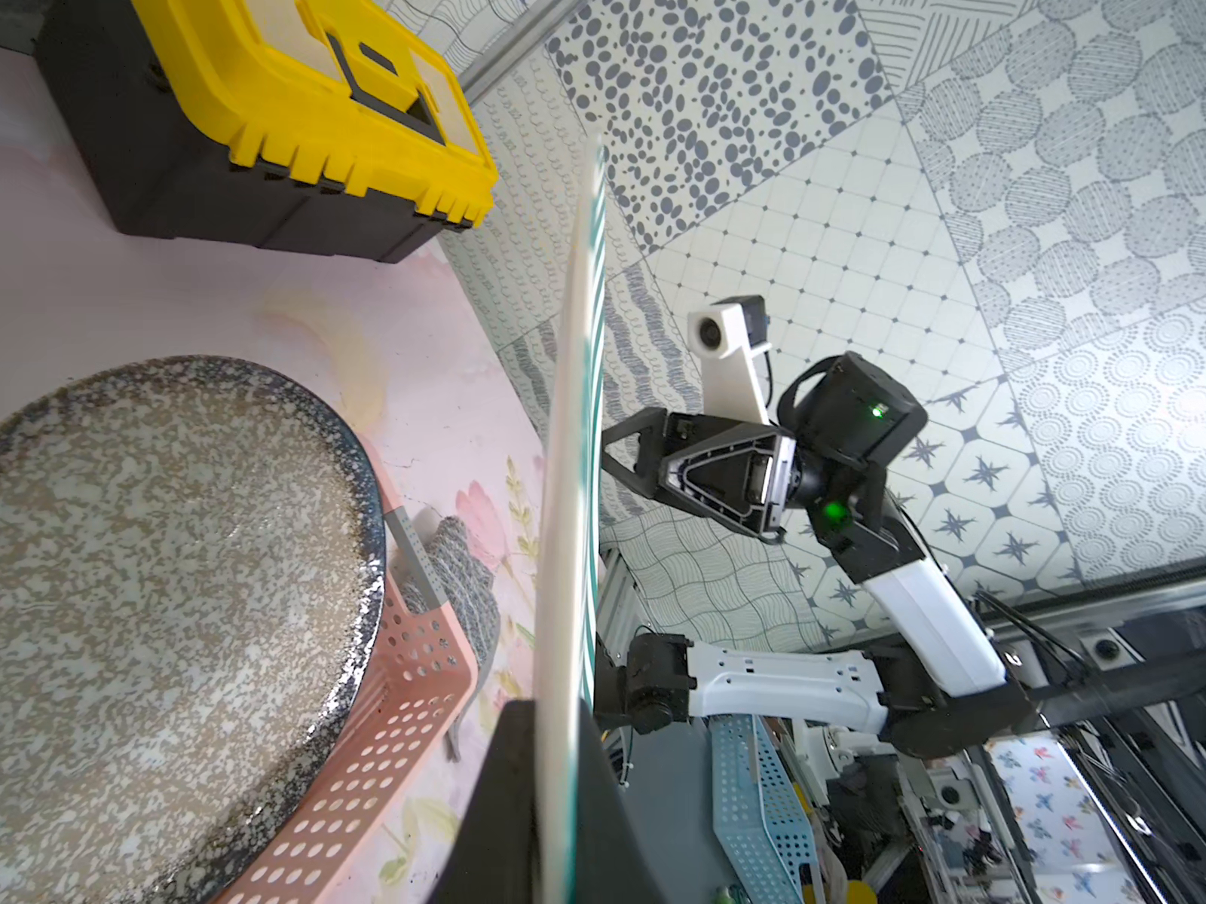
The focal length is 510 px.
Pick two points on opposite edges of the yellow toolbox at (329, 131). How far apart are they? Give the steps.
Physical size ≈ 35.2 cm
Opposite edges: (71, 131), (479, 131)
Size in the image = 479 - 71 = 408 px
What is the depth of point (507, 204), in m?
0.819
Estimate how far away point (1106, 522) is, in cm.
65.4
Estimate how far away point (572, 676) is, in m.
0.074
